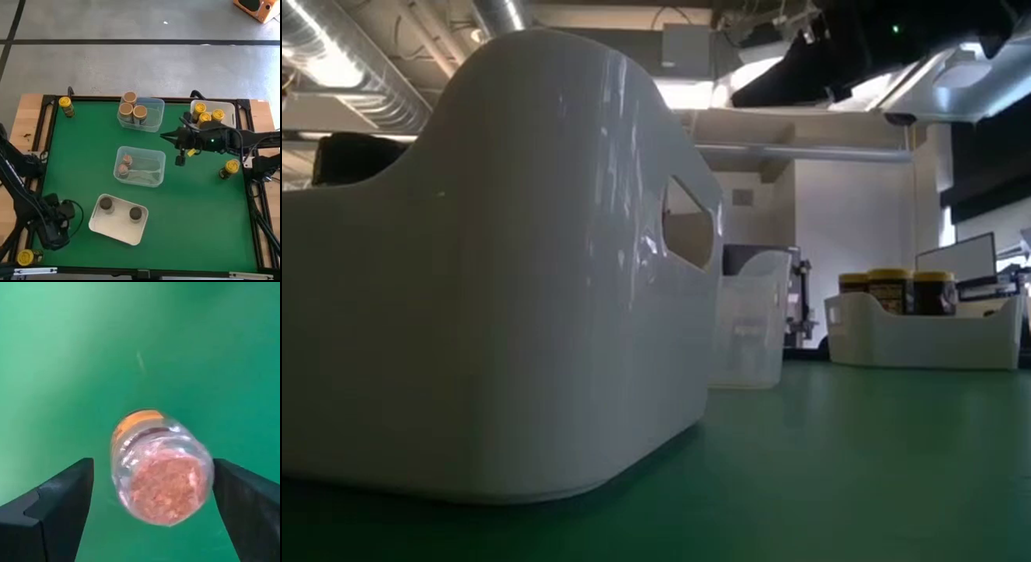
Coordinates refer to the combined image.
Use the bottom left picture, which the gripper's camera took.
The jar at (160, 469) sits 2 centimetres from the gripper's fingertips.
